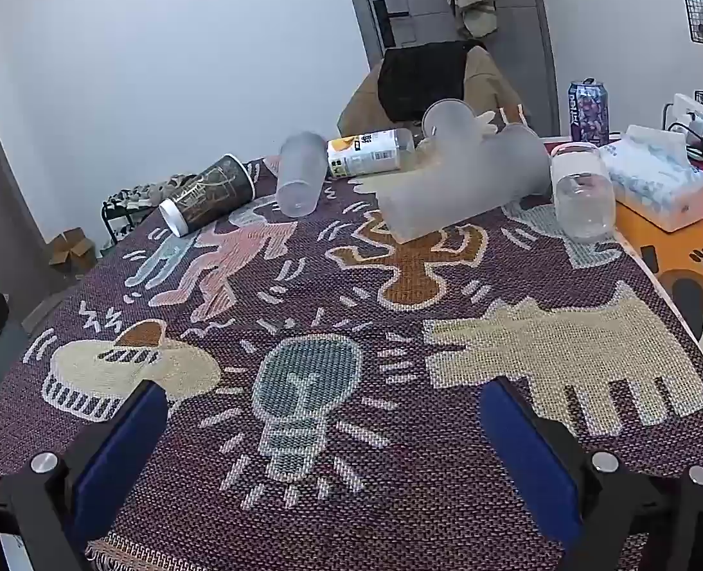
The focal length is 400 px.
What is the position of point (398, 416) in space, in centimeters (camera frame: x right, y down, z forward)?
(3.0, 8.1, 23.5)

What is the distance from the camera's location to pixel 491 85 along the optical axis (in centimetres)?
85.1

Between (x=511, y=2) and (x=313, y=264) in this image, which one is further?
(x=511, y=2)

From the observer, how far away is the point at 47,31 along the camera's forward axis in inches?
56.84

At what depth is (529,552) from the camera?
0.144 metres

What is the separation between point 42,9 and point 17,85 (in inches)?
21.93

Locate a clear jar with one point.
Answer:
(583, 194)

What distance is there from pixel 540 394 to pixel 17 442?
43.5 centimetres

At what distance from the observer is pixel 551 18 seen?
52.01 inches

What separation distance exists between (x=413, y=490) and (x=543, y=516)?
13.5 centimetres

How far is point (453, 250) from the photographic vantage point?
1.228 ft

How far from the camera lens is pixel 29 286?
214.4cm

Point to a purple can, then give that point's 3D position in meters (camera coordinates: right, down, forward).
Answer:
[588,111], at (0.358, -0.250, 0.466)

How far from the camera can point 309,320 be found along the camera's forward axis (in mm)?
332

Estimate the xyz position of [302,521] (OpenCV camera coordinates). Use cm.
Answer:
(-2.4, 12.9, 18.7)

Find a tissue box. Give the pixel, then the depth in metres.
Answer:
(656, 187), 0.309 metres

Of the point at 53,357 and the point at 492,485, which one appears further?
the point at 53,357

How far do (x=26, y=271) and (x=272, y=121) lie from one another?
208.7 cm

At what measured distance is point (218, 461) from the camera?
0.229m

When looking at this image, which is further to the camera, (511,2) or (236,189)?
(511,2)
